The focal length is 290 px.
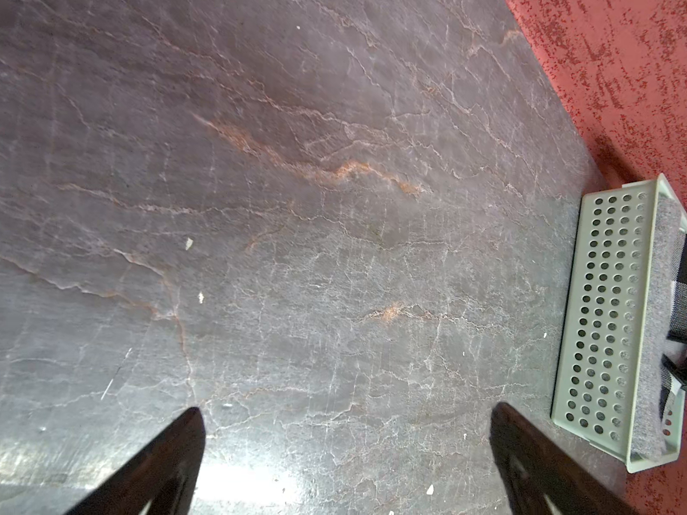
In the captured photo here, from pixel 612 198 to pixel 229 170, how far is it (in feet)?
1.606

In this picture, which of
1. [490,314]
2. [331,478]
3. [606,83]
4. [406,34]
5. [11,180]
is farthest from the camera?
[606,83]

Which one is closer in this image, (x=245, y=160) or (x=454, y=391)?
(x=245, y=160)

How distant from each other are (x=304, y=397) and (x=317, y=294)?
0.066 m

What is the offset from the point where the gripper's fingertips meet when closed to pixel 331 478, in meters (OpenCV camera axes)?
(-0.010, 0.102, 0.117)

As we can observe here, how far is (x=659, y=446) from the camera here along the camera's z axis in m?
0.348

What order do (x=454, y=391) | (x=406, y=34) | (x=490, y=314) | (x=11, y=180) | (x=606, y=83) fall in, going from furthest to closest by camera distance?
(x=606, y=83), (x=490, y=314), (x=454, y=391), (x=406, y=34), (x=11, y=180)

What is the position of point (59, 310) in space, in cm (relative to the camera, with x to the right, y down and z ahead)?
(-13.0, 2.2, 13.5)

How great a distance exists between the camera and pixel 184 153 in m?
0.159

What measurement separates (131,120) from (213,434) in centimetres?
16.6

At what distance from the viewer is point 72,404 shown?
0.138 meters

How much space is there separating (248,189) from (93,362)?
4.42 inches

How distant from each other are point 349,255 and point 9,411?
0.605 feet

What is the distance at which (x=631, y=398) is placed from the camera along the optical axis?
0.334 metres

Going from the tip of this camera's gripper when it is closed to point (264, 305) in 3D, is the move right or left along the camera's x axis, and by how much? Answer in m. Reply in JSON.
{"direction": "left", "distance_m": 0.051}

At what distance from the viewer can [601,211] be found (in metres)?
0.399

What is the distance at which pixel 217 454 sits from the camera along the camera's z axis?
171 mm

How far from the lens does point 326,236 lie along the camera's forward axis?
0.206 meters

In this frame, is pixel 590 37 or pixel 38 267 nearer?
pixel 38 267

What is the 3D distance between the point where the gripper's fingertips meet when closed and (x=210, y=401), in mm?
111

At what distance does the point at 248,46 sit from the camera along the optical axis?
0.175 metres

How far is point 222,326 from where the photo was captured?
17.1 centimetres

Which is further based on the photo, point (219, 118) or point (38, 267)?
point (219, 118)

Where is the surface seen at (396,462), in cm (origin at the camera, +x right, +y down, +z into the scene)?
(4.5, 16.3, 24.5)

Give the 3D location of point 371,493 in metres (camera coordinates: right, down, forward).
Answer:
(0.022, 0.176, 0.232)

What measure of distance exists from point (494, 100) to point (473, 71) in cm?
4.2

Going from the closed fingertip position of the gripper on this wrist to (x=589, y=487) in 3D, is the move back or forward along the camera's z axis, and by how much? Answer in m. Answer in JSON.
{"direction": "back", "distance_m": 0.034}
